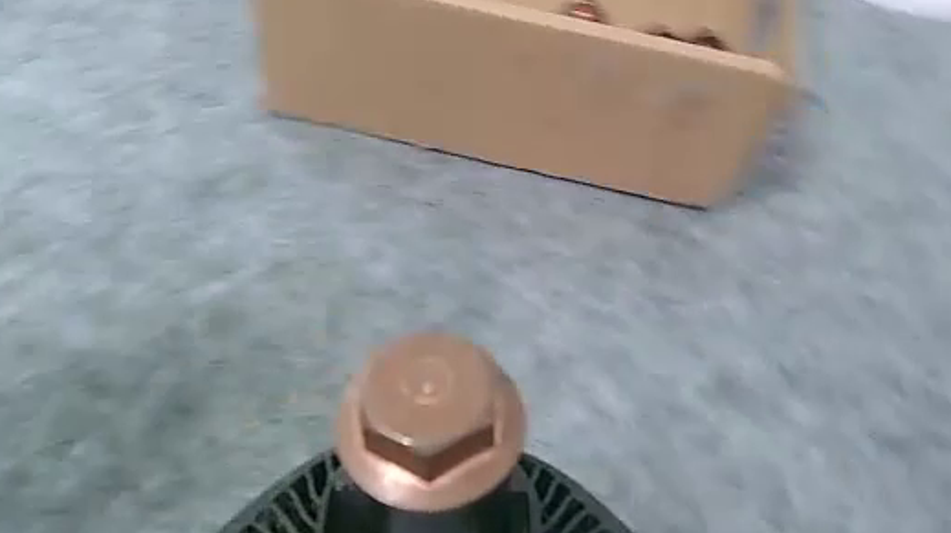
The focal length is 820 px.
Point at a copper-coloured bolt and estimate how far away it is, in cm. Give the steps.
Position in the image: (429, 416)
Edge pixels: (338, 423), (523, 423)
Size in pixels = 523 - 338 = 185 px
True size: about 2.4 cm
Depth = focal length * true size / size in pixels = 820 * 2.4 / 185 = 10.6 cm
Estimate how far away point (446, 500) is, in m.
0.101
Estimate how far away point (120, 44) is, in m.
0.343
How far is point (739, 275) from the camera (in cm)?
30.9
